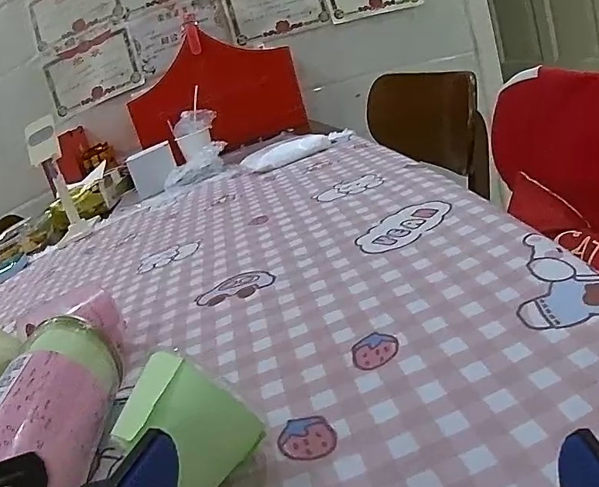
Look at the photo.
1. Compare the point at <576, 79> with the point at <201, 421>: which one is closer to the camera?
The point at <201, 421>.
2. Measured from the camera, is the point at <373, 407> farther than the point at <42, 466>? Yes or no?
Yes.
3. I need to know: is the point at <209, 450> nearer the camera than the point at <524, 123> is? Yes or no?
Yes.
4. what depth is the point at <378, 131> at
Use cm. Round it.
102 centimetres.
